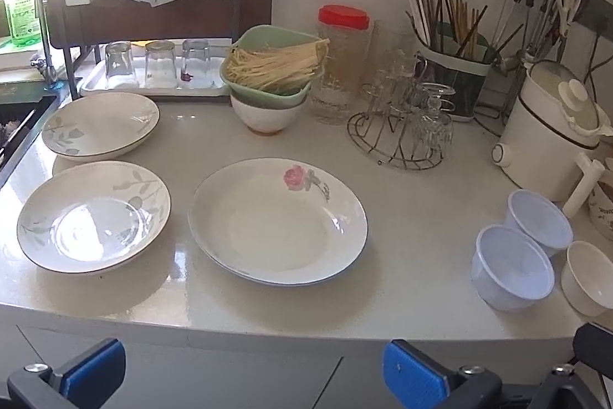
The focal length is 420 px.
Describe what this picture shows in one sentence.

A pale kitchen counter holds several plates and bowls, drinking glasses, a container of utensils and a white lidded appliance, with two blue-padded gripper parts at the bottom edge.

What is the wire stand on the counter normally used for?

Holding drinking glasses

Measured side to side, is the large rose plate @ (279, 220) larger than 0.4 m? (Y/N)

N

